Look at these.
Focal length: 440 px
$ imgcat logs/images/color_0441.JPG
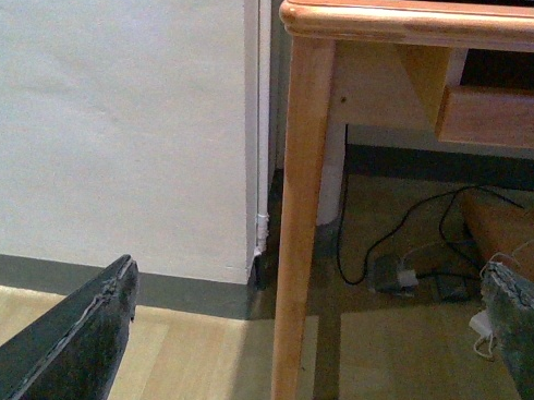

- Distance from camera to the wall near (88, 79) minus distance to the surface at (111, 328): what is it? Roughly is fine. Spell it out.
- Six hundred sixty-seven millimetres.
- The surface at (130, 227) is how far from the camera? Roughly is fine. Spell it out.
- Nine hundred thirty-six millimetres.
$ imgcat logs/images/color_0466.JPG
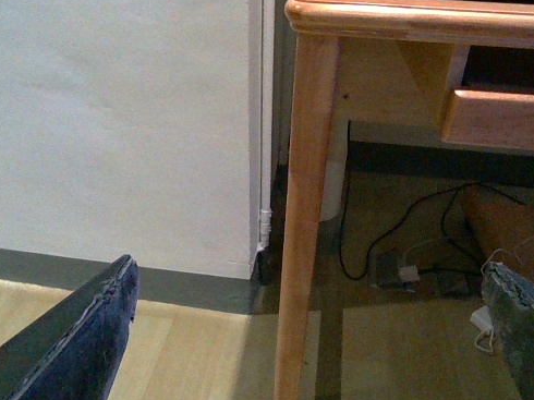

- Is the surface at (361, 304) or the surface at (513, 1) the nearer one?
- The surface at (513, 1).
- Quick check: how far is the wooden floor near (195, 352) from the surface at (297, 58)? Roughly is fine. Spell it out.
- Seven hundred forty-six millimetres.
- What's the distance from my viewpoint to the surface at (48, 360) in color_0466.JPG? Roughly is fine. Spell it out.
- Sixty-eight millimetres.
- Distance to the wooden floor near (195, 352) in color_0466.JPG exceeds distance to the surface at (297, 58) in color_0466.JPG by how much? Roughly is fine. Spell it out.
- Five hundred sixty-five millimetres.
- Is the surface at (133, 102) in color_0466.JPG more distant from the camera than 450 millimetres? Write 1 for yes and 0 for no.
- 1
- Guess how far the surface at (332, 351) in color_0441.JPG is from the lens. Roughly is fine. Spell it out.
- Nine hundred fifty-three millimetres.
